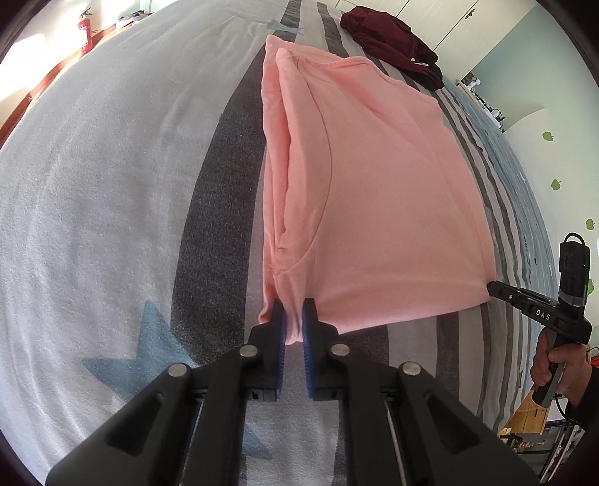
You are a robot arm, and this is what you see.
Which is more close to camera, the flat pink cotton shirt at (x=378, y=194) or the striped star-print bedspread at (x=112, y=186)?
The striped star-print bedspread
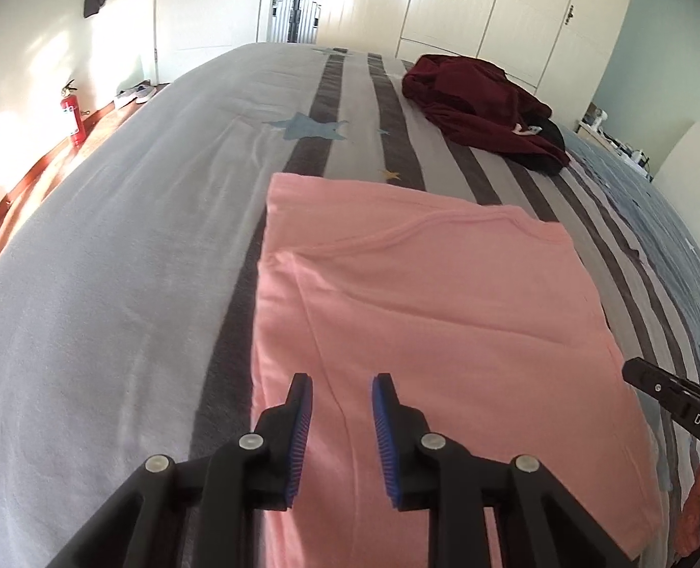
Which is more close to camera, the spot at (x=234, y=404) or the bed at (x=96, y=271)?
The spot at (x=234, y=404)
